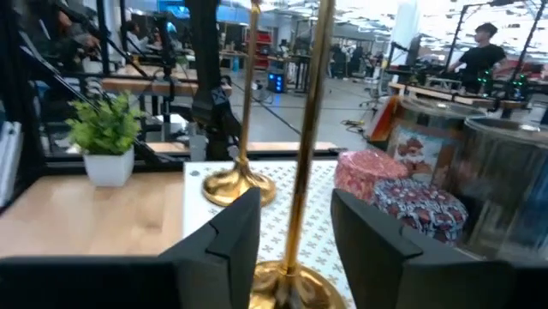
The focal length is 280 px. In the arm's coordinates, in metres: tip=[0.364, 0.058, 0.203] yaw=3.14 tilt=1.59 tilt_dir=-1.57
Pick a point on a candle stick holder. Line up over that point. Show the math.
Candle stick holder: pixel (289, 287)
Spot straight below the gripper: (287, 302)
Gap right in the image ~ 0.002 m
Gap up in the image ~ 0.007 m
Image right, in the arm's axes = (cos(yaw), sin(yaw)) = (cos(3.14), sin(3.14)) = (-1.000, 0.002)
Image up, in the arm's axes = (-sin(yaw), cos(yaw)) = (-0.002, -1.000)
Move = gap right * image right + gap up * image up = 0.002 * (-1.000, 0.002) + 0.007 * (-0.002, -1.000) = (-0.002, -0.007) m
Goal = tip + move = (0.364, 0.058) + (-0.002, -0.007) = (0.362, 0.051) m
Length of the move = sqrt((-0.002)**2 + (-0.007)**2) = 0.007 m
Lined up before the move (within 0.02 m)? 0.007 < 0.02, so yes
